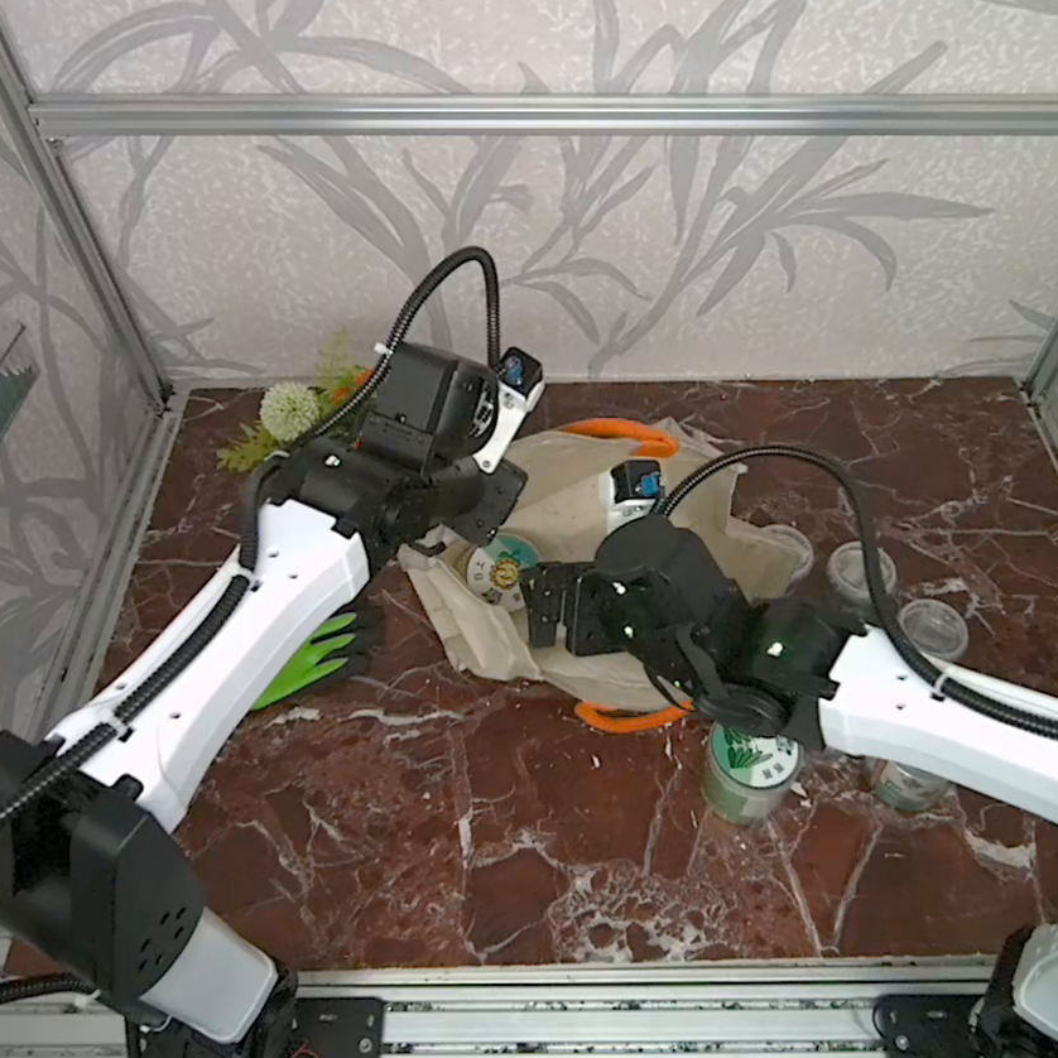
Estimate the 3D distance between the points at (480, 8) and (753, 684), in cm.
70.5
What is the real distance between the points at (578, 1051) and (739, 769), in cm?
26.3
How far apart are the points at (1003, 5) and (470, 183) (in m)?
0.567
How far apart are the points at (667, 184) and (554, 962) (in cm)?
79.7
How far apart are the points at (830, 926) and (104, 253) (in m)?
1.042
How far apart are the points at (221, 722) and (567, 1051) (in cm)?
48.8
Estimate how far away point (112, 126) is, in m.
0.967
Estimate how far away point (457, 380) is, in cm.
61.5
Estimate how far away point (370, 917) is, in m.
0.820
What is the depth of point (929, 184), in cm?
106.1
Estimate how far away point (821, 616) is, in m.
0.574
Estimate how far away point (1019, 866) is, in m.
0.849
